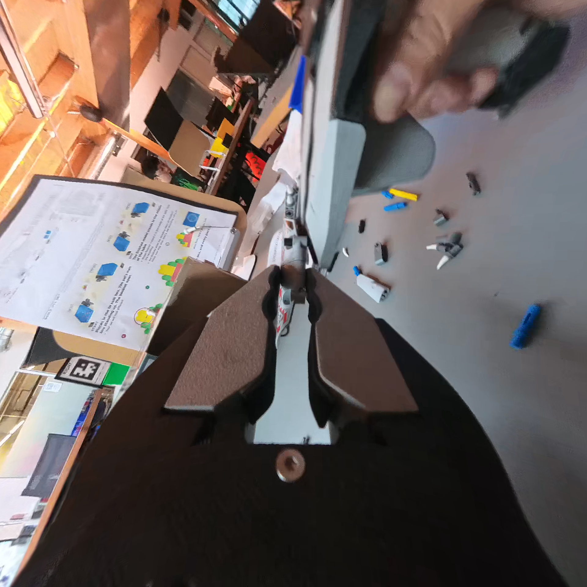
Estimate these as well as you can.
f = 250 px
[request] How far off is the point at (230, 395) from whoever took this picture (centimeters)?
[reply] 6.7 centimeters
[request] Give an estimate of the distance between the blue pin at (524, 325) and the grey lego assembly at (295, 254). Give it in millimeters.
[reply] 126 millimeters
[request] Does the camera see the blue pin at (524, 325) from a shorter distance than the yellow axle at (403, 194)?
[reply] yes
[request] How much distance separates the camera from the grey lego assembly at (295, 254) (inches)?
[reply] 5.3 inches
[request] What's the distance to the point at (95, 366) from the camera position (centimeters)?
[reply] 198.7 centimeters
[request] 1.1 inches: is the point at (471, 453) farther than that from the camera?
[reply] yes
